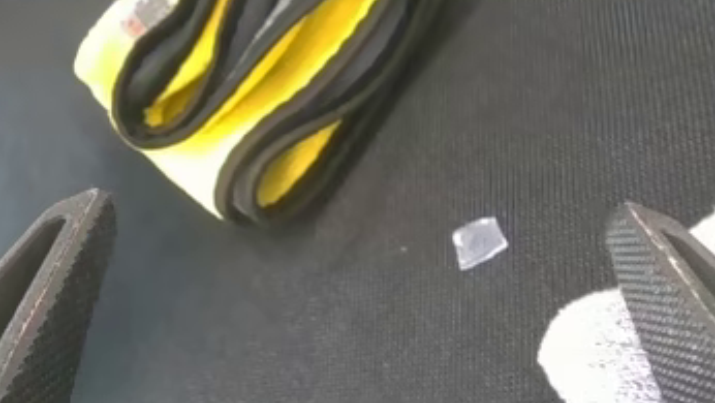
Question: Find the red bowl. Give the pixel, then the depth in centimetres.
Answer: This image doesn't seem to have a red bowl in it.

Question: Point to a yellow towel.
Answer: (267, 56)

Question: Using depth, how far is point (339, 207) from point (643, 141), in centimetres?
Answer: Roughly 10.6cm in a straight line.

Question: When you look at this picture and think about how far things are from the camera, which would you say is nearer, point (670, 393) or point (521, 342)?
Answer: Point (670, 393).

